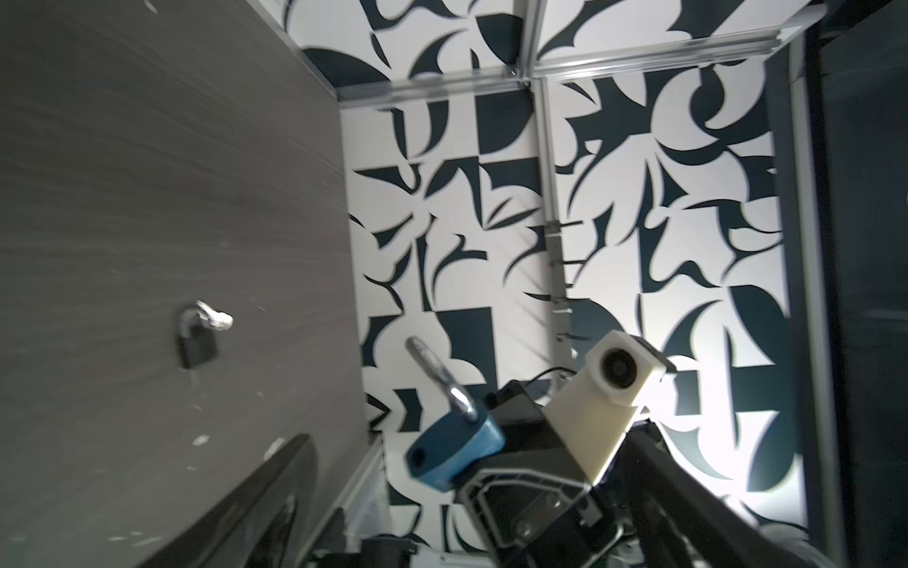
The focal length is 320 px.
In gripper-forward terms, how far away is the blue padlock at [465, 436] from the tips (mm)? No need to be exact.
Answer:
Approx. 23 mm.
Is the tool tip left of the small dark padlock at [200, 322]?
Answer:
no
How big is the sideways gap from the hand to the blue padlock at [465, 436], and which way (mm)? No need to be exact.
Answer:
Estimate: 1 mm right.
The small dark padlock at [200, 322]: still ahead of the fingertips after they advance 90 mm in the direction they face?
Answer:
yes
